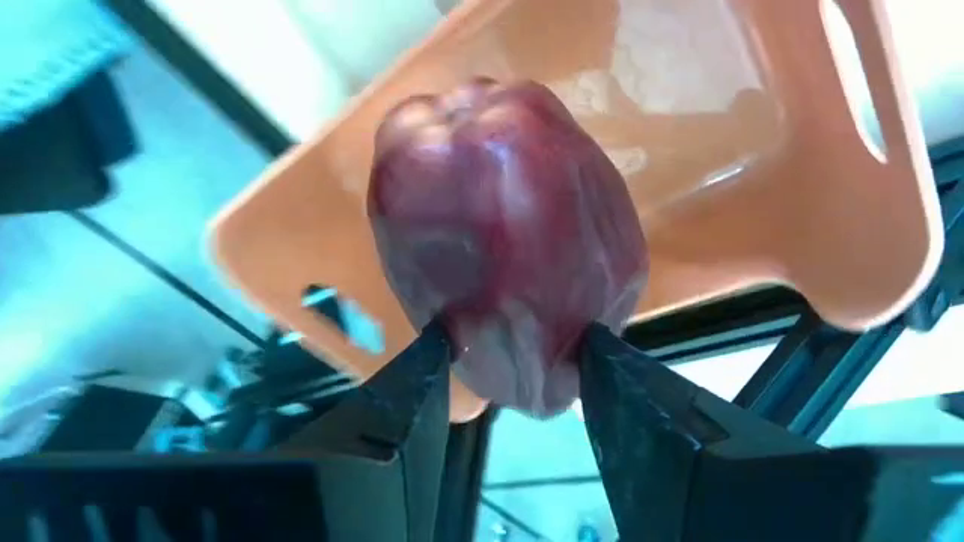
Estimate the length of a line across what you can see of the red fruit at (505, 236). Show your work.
Real span ≈ 5.7 cm
Endpoints: (409, 317), (604, 154)
Span in pixels = √((604 - 409)² + (317 - 154)²) = 254 px
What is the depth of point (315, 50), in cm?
19.8
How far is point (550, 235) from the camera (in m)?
0.094
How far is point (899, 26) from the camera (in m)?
0.158
